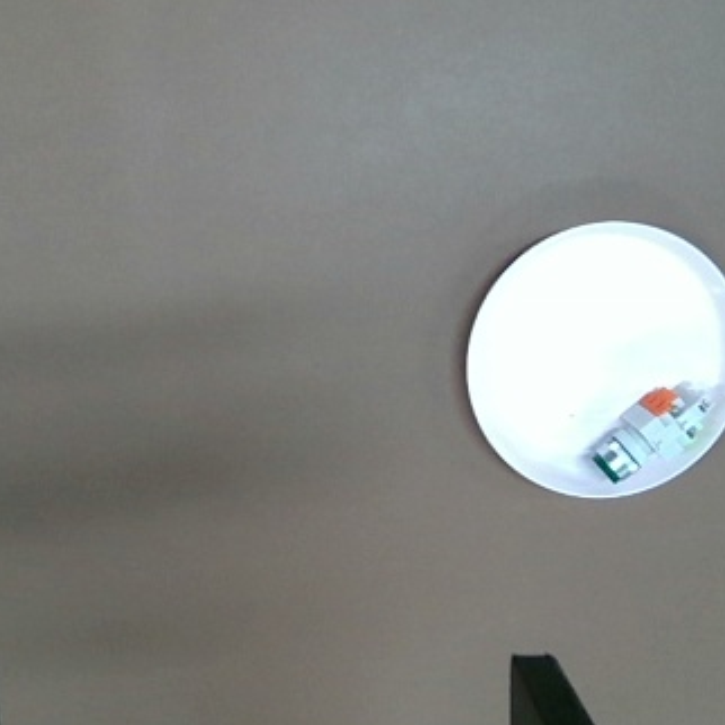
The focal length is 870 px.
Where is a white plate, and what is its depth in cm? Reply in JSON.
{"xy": [613, 309], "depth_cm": 57.6}
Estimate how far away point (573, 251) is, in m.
0.57
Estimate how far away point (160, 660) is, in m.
0.63
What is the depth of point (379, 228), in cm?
57.2
